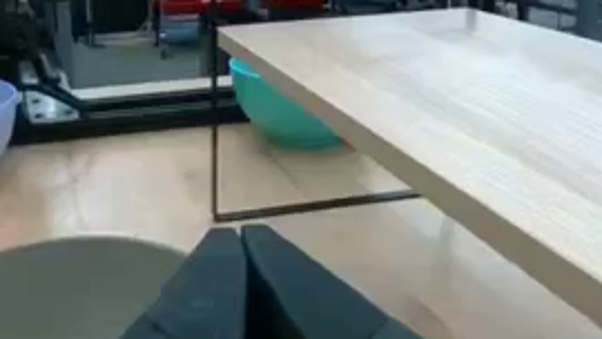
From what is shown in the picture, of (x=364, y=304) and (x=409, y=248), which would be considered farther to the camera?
(x=409, y=248)

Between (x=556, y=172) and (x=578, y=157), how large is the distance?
0.76 inches

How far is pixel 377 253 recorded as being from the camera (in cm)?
51.8

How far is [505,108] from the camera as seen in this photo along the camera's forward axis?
0.33 m

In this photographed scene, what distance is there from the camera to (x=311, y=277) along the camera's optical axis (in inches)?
3.48

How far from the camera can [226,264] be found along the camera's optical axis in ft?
0.30

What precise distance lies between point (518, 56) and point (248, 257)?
35.4 cm

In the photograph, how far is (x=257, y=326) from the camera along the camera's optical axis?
8.9cm

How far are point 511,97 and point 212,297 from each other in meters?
0.29

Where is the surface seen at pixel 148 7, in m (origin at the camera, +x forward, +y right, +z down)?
(3.850, -0.835, -0.884)

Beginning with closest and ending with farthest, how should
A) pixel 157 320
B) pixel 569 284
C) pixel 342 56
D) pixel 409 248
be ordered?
1. pixel 157 320
2. pixel 569 284
3. pixel 342 56
4. pixel 409 248

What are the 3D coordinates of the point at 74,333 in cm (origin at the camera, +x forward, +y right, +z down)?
(34.6, -11.1, 8.1)

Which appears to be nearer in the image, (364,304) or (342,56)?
(364,304)

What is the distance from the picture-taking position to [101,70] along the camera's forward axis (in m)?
3.50

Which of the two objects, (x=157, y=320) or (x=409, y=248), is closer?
(x=157, y=320)

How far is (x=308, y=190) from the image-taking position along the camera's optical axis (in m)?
0.61

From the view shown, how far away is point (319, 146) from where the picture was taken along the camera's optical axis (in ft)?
2.29

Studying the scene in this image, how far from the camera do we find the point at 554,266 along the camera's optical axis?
0.696 feet

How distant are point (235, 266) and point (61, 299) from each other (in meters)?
0.28

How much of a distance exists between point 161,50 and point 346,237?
11.532 feet

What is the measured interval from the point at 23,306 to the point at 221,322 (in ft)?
0.97

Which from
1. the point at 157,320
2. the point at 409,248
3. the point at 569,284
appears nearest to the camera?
the point at 157,320

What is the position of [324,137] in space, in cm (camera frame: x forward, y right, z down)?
(68.7, 1.9, -3.0)
